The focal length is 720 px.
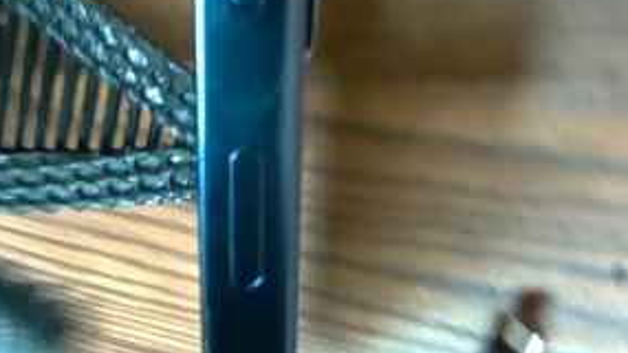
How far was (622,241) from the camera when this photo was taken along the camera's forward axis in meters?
0.141

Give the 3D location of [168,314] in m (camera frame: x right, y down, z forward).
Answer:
(-0.038, 0.036, 0.185)

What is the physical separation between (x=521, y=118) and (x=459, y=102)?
12mm

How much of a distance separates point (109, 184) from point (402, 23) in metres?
0.067

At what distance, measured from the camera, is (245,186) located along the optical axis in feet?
0.202

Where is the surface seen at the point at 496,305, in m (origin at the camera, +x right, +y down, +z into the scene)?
(0.038, 0.027, 0.152)

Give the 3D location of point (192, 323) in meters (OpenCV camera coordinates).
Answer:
(-0.032, 0.038, 0.183)

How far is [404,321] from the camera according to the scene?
0.161 m

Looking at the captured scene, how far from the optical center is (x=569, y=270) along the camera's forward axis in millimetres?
145

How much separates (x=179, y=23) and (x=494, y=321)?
9.7 cm

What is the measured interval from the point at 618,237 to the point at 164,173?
0.088 metres

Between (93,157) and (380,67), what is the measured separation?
0.061 metres

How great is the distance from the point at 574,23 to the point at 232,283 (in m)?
0.098

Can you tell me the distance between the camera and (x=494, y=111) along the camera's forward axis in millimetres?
144

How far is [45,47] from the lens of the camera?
0.435 ft

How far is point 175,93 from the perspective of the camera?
0.420 ft

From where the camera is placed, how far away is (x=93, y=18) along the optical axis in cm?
12.7

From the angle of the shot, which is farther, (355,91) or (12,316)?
(355,91)

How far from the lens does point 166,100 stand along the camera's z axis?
12.9 cm

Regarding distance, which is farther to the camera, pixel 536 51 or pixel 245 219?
pixel 536 51
